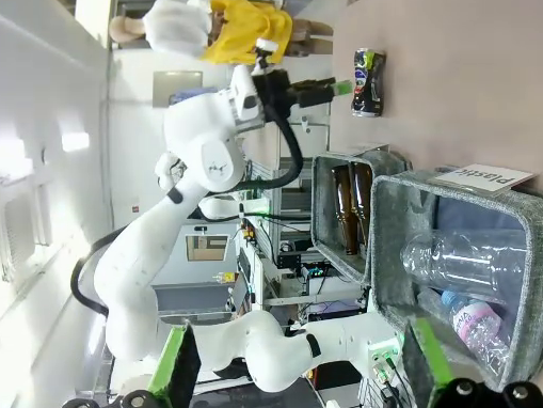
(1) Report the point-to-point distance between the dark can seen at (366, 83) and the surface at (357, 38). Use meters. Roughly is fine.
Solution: 0.17 m
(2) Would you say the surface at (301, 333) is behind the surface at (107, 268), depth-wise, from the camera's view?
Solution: yes
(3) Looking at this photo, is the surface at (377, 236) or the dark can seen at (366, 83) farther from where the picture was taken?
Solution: the dark can seen at (366, 83)
